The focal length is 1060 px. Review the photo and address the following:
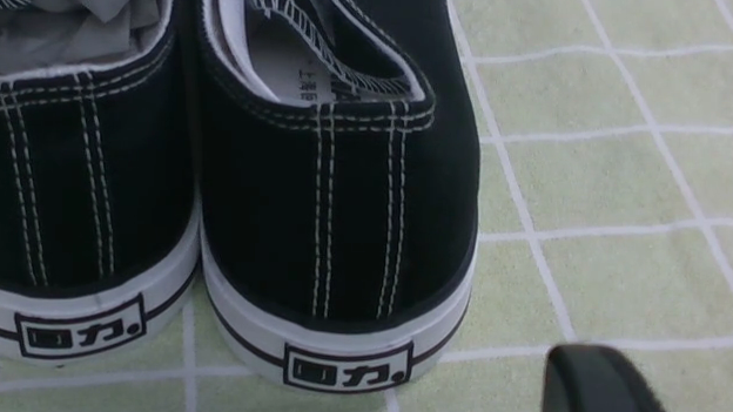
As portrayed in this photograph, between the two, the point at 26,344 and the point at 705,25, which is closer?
the point at 26,344

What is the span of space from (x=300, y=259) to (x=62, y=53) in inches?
2.89

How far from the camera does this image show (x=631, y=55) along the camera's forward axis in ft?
1.181

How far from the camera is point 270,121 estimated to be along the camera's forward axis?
20.6 centimetres

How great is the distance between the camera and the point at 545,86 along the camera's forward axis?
347mm

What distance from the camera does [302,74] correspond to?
0.735 ft

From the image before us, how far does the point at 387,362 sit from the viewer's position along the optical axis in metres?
0.245

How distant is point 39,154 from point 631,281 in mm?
159

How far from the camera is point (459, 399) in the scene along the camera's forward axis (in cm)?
25.8

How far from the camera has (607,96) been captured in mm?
344

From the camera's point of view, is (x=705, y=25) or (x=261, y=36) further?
(x=705, y=25)

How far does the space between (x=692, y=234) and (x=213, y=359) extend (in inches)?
5.35

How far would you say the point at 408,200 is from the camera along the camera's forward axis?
0.216 m

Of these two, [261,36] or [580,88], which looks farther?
[580,88]

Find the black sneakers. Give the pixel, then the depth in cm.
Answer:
(185, 208), 24.6 cm

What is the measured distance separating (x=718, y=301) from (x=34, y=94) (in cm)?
18.1

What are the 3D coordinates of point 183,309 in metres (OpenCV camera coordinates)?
(-0.047, 0.027, 0.274)

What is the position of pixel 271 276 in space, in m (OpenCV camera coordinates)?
(-0.020, 0.015, 0.230)
